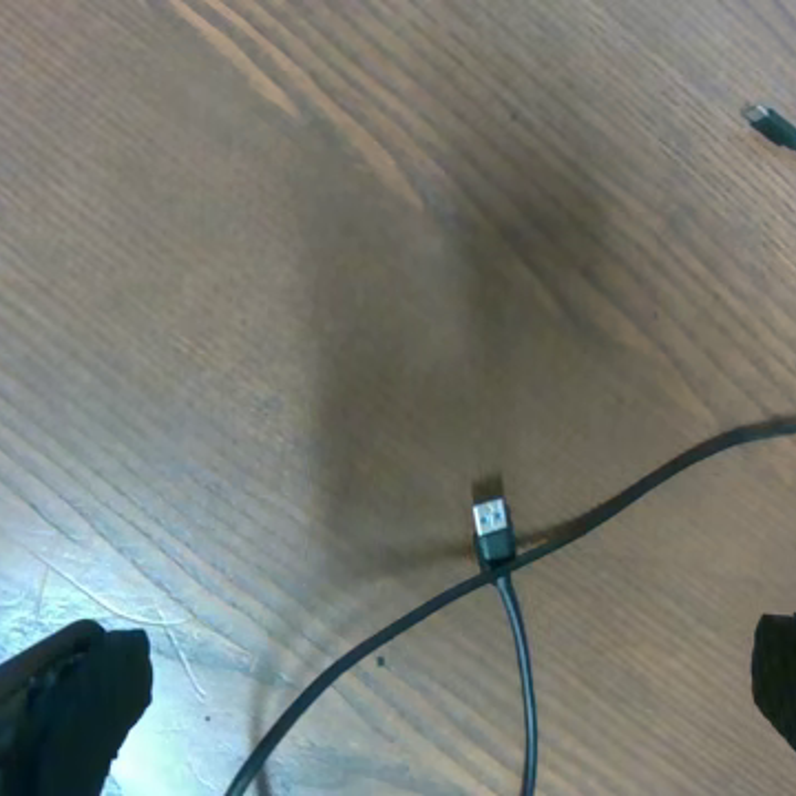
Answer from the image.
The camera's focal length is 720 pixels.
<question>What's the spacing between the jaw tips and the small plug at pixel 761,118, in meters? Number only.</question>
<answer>0.344</answer>
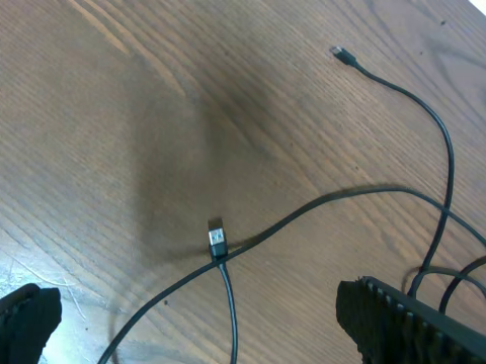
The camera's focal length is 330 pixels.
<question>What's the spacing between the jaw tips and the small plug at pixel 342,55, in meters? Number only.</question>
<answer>0.346</answer>
